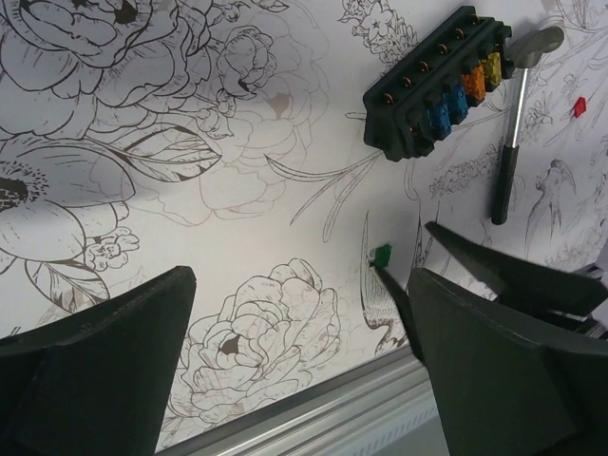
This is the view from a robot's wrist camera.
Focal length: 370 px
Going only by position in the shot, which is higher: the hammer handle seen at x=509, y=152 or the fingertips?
In the shot, the hammer handle seen at x=509, y=152 appears higher than the fingertips.

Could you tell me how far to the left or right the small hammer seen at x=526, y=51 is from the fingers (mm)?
Approximately 165 mm right.

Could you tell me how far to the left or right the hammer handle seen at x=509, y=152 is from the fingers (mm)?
Approximately 182 mm right.

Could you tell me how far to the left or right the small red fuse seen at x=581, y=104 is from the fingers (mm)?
Approximately 283 mm right.

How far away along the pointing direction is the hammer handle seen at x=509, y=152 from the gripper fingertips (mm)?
Close to 170 mm.

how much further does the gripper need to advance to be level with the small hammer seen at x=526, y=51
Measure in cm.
Close to 18.3 cm.

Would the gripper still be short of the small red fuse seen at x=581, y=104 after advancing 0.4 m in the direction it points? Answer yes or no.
No.

